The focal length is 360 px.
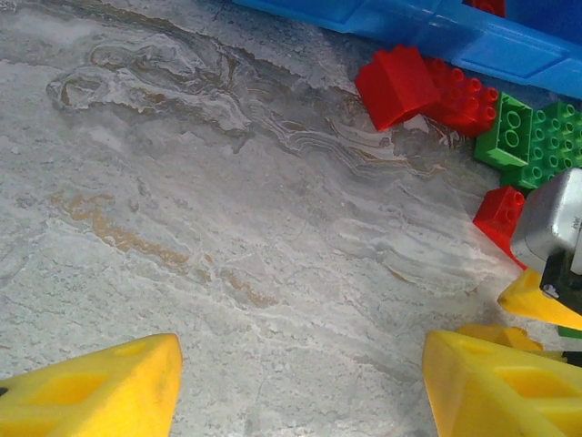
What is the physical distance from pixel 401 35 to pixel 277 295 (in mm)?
178

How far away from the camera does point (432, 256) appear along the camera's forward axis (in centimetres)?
24.2

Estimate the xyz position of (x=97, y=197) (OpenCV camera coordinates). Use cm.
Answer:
(-10.1, -1.1, 18.0)

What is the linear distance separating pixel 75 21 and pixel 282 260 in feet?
0.568

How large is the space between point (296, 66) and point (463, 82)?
12.0cm

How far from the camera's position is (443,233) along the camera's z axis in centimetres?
24.9

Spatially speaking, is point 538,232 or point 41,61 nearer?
point 538,232

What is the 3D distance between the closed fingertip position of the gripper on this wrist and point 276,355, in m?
0.111

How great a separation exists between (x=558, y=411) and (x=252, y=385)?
0.522 feet

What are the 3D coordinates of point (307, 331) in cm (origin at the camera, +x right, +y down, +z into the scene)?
(0.7, 6.5, 20.4)

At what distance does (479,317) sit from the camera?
0.247 metres

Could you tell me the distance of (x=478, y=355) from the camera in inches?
2.91

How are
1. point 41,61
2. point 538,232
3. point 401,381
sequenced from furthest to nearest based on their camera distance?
point 401,381
point 41,61
point 538,232

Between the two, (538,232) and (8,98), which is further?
(8,98)

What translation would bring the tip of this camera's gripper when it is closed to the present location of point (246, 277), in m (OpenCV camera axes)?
(-0.028, -0.003, 0.105)

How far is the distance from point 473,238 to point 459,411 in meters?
0.208

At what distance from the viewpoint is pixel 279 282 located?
0.204 metres

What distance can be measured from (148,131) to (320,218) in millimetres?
110

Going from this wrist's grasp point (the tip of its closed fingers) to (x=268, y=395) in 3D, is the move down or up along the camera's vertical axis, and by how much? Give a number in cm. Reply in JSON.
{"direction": "down", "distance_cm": 6.0}

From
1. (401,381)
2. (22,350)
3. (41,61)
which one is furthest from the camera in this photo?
(401,381)

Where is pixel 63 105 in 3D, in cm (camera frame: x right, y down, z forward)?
(-12.0, -5.9, 18.2)

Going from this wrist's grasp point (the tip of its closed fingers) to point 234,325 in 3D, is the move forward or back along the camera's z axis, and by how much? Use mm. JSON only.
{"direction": "forward", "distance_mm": 99}

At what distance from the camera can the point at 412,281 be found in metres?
0.233

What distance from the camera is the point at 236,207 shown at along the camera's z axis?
203 mm

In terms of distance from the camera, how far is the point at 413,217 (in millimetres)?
242

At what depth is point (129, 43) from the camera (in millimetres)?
199
